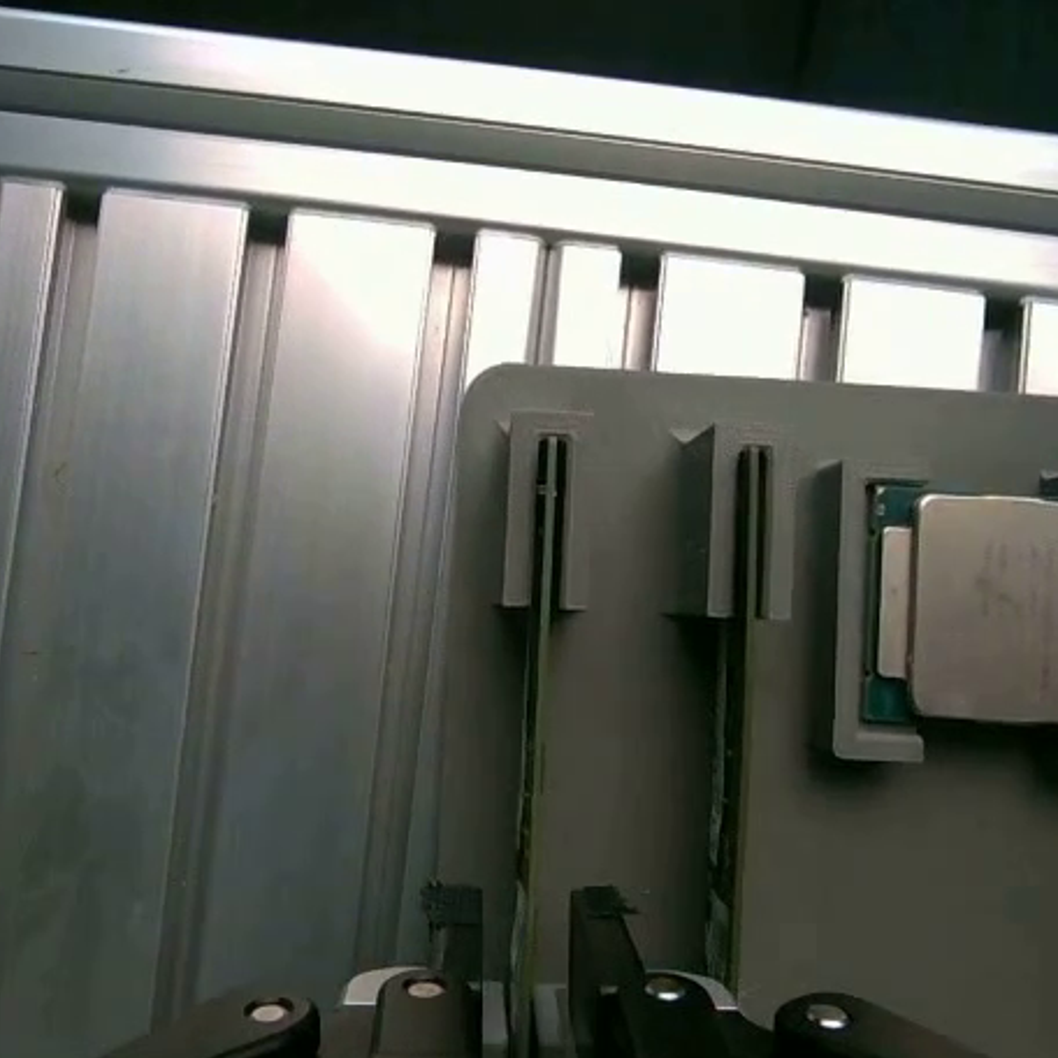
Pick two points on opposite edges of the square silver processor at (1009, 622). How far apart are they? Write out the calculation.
True size ≈ 4.3 cm
Edge pixels: (1006, 723), (1014, 498)
Apparent size = √((1014 - 1006)² + (723 - 498)²) = 225 px
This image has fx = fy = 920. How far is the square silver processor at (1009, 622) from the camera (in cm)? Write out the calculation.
Distance = focal length · true size / apparent size = 920 · 4.3 / 225 = 17.6 cm
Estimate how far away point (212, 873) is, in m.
0.185
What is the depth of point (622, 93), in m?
0.196
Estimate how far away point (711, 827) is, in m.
0.178
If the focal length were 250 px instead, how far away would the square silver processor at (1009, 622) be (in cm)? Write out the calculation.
Distance = focal length · true size / apparent size = 250 · 4.3 / 225 = 4.8 cm
